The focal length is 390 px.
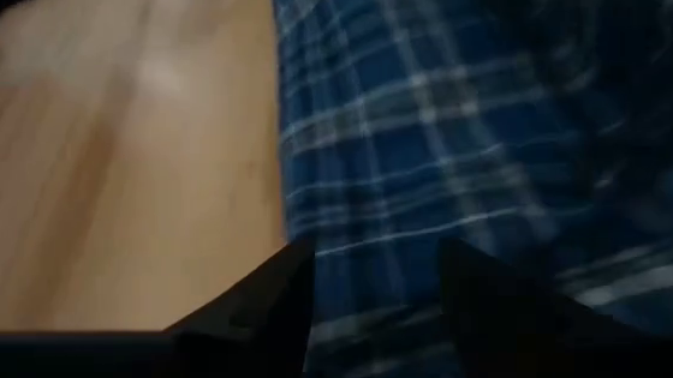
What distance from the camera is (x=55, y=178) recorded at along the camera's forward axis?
0.256 m

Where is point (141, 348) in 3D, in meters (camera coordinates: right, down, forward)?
(-0.018, 0.015, 0.036)

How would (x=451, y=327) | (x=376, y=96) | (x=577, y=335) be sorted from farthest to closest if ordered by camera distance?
(x=376, y=96)
(x=451, y=327)
(x=577, y=335)

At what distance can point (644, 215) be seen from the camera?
0.142m

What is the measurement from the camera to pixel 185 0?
0.358 meters

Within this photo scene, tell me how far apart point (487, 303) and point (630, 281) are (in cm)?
8.9

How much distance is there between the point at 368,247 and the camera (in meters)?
0.164

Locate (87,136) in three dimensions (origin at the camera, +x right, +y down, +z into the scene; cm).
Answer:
(-17.4, -3.7, 27.4)

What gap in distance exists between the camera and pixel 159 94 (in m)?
0.278

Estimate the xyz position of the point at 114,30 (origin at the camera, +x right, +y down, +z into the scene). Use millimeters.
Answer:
(-208, -149, 367)

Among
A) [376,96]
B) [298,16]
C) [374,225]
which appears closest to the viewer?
[374,225]

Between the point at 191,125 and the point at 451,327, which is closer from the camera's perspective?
the point at 451,327

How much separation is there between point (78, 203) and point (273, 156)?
12.7 cm

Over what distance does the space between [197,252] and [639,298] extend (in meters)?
0.176

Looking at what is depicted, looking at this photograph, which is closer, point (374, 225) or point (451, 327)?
point (451, 327)

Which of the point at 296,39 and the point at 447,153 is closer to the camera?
the point at 447,153

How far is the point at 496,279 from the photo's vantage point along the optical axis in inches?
3.02

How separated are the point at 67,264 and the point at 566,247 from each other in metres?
0.239

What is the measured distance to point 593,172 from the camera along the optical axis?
158 millimetres

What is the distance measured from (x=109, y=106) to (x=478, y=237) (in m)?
0.272

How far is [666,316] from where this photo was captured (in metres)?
0.118

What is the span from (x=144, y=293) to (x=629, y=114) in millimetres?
229

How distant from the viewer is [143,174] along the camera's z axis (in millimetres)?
231
